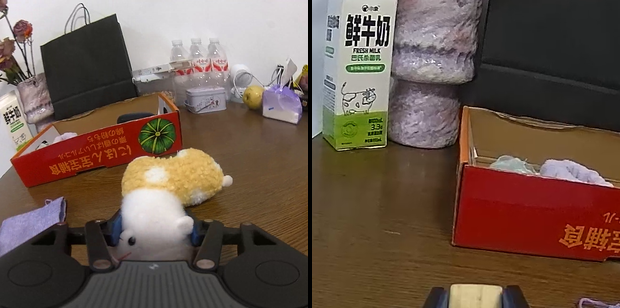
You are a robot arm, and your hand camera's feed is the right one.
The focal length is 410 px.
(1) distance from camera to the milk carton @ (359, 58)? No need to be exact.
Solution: approximately 484 mm
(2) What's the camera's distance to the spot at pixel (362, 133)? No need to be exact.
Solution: approximately 518 mm
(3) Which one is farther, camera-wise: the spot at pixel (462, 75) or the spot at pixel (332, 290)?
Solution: the spot at pixel (462, 75)
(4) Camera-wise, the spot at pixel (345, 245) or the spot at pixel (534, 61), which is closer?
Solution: the spot at pixel (345, 245)
